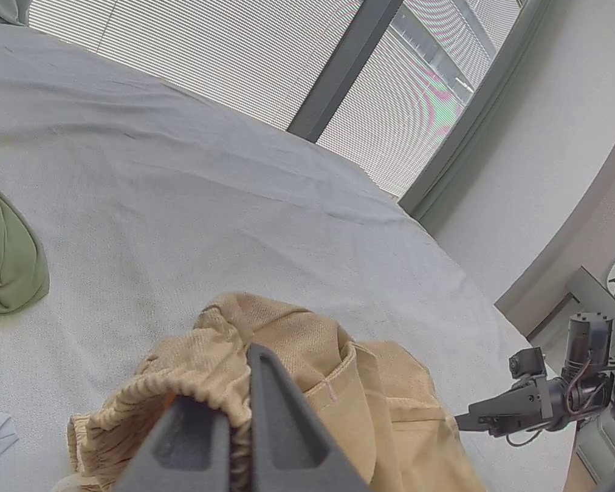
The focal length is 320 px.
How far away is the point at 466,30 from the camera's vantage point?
4.972ft

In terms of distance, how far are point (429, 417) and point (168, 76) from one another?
1.273 m

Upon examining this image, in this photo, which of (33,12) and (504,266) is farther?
(504,266)

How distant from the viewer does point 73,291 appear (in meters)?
0.228

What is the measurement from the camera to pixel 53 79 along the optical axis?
0.436 m

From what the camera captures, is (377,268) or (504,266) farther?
(504,266)

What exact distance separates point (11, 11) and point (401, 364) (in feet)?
4.063

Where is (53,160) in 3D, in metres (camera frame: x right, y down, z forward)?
(-0.317, -0.098, 0.303)

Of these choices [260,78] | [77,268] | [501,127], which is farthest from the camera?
[501,127]

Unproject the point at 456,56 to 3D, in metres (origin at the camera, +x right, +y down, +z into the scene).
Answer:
(0.926, -1.047, 1.598)

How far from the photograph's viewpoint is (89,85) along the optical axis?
1.714 feet

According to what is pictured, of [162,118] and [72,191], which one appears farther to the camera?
[162,118]

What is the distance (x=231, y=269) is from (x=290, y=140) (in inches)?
37.42

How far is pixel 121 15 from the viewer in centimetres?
76.2

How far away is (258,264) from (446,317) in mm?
490

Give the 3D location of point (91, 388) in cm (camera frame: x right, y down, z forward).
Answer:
(-14.7, 11.1, 18.7)

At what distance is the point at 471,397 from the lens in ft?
1.659

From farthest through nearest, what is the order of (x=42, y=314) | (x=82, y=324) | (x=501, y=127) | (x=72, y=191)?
(x=501, y=127)
(x=72, y=191)
(x=82, y=324)
(x=42, y=314)

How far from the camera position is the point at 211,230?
1.398 ft

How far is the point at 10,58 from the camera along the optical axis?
38.3 cm

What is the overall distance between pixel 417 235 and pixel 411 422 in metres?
0.998

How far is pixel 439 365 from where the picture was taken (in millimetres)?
522

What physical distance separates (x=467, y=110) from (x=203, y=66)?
5.164 feet
